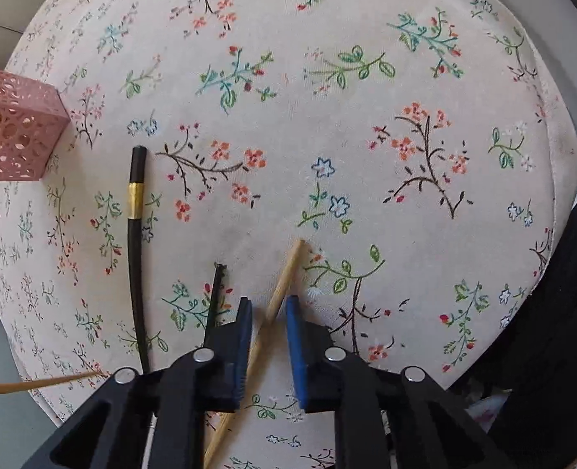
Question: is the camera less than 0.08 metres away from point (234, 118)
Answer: No.

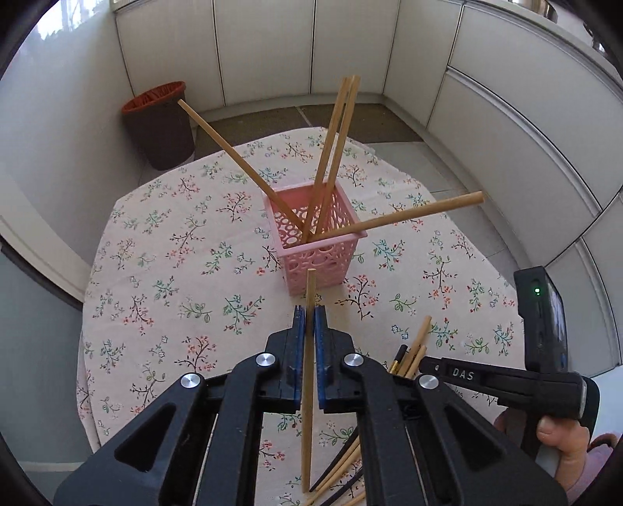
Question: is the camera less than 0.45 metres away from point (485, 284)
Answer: Yes.

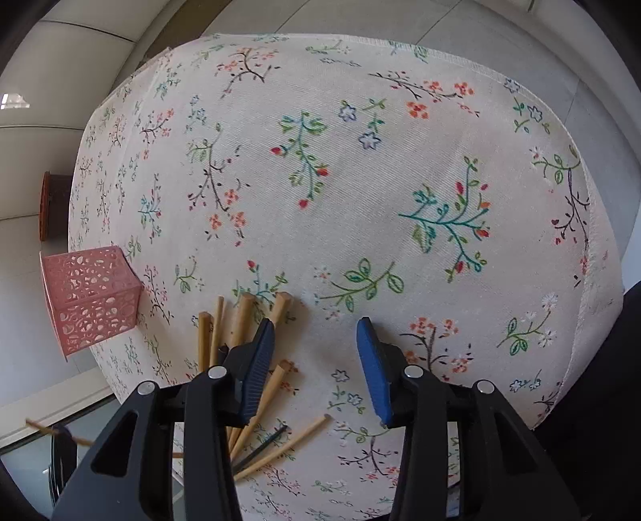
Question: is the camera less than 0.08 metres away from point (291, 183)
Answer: No.

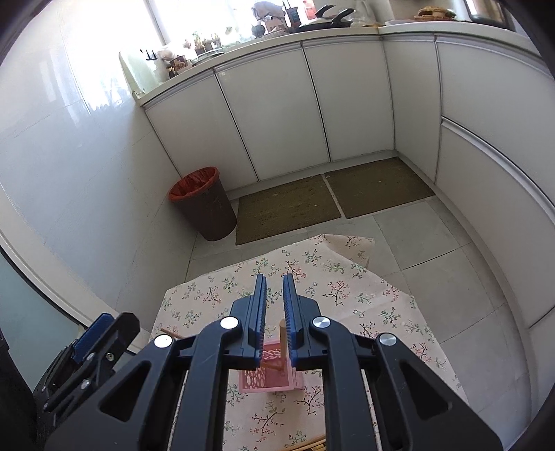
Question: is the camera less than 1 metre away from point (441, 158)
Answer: Yes.

